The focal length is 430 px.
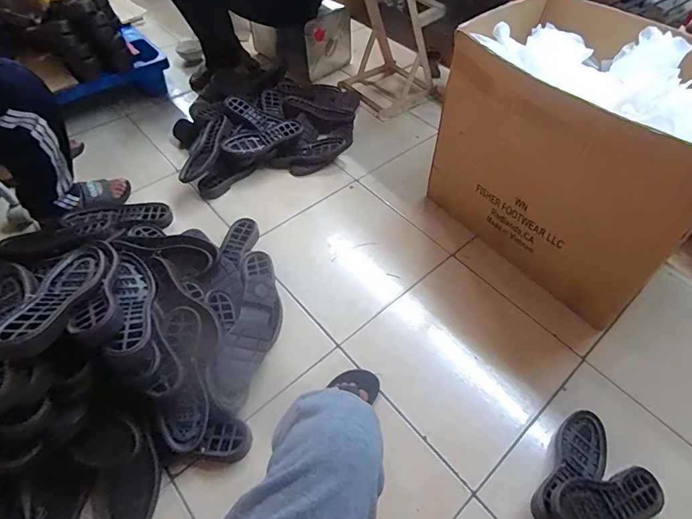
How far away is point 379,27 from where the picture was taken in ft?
5.405

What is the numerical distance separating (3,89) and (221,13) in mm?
875

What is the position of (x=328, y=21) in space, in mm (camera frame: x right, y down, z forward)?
(-66, -938, 1633)

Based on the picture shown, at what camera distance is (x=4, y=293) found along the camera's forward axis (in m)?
0.782

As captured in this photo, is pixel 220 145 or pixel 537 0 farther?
pixel 220 145

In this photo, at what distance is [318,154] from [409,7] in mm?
570

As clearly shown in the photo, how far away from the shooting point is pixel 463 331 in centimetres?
103.3

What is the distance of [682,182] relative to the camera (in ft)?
2.287

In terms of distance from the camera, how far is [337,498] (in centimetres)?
42.5

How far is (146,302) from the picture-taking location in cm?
84.1

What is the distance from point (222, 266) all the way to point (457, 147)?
66.6 cm

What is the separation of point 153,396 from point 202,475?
0.186 metres

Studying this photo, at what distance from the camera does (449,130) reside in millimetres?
1070

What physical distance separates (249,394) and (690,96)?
43.15 inches

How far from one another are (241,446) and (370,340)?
344 millimetres

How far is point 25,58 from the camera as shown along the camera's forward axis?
1391 millimetres

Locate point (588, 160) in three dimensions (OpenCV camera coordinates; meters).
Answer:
(0.497, -0.202, 0.827)

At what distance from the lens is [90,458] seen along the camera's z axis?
789 mm

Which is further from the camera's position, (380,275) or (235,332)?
(380,275)

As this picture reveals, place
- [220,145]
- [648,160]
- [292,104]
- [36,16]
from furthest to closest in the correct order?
[36,16], [292,104], [220,145], [648,160]

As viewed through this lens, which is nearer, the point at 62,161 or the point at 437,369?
the point at 437,369

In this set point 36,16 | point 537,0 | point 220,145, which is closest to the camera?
point 537,0

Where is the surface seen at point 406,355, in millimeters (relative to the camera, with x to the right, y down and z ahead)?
(144, 222, 1006)
